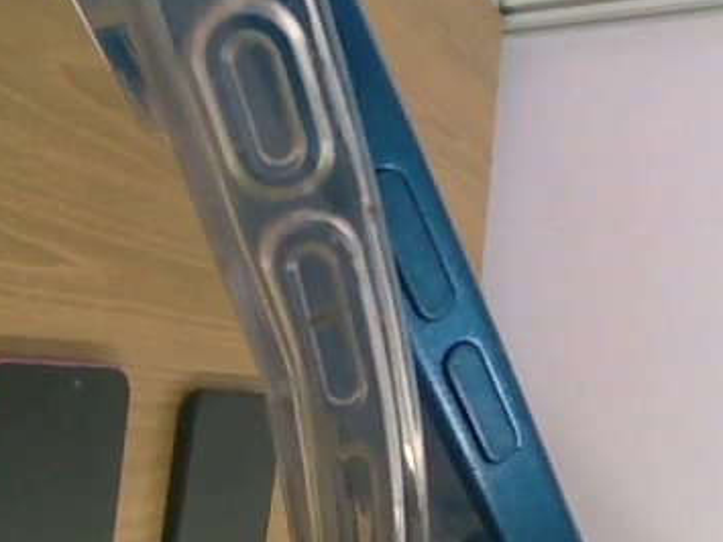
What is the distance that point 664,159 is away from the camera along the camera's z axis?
0.693 metres

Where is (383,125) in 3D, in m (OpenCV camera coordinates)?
(0.002, -0.013, 0.070)

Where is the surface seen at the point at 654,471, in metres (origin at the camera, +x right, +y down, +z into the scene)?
(0.245, 0.168, 0.656)

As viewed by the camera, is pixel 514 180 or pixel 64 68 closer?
pixel 64 68

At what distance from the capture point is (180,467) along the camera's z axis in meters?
0.355

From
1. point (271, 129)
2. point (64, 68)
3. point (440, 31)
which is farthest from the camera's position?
point (440, 31)

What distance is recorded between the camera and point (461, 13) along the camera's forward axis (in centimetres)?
63.8

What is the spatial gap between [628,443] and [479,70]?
1.110ft

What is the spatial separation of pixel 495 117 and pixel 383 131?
0.727 meters

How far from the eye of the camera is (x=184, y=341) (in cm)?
36.4

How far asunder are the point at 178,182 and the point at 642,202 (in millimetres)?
469

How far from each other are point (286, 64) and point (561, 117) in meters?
0.716

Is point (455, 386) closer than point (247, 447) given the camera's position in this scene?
Yes

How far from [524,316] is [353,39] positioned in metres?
0.681

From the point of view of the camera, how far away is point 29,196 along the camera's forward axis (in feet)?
0.955

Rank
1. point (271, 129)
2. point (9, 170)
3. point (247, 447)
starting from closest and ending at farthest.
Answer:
1. point (271, 129)
2. point (9, 170)
3. point (247, 447)

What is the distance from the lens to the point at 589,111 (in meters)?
0.732

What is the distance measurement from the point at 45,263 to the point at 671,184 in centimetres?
55.1

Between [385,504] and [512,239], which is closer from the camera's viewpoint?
[385,504]

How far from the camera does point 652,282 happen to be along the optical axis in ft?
2.236

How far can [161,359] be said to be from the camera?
351mm

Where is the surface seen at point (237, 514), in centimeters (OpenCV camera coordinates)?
(-6.1, 12.0, 38.6)

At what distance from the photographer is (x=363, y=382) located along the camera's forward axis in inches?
2.73
